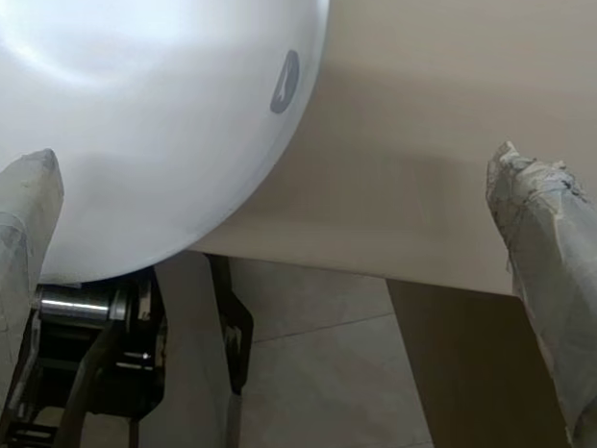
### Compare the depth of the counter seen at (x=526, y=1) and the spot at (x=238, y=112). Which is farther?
The counter seen at (x=526, y=1) is deeper.

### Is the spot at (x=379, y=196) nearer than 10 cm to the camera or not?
No.

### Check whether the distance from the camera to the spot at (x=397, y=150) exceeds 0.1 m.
Yes.

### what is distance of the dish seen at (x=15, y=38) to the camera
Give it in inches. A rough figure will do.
It's 6 in away.

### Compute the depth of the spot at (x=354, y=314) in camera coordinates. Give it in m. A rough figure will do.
Somewhere near 1.27 m.

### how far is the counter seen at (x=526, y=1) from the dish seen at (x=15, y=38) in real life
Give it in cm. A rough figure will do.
Estimated: 13 cm.

